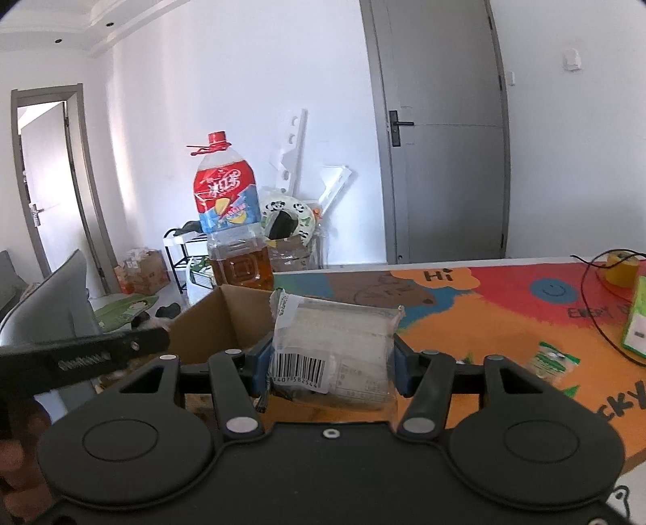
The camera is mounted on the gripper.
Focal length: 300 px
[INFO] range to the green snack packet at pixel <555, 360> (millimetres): 262
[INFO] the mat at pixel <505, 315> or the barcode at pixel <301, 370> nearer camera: barcode
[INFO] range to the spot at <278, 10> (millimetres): 1448
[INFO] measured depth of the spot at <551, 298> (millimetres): 401
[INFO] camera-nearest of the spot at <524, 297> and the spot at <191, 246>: spot at <524, 297>
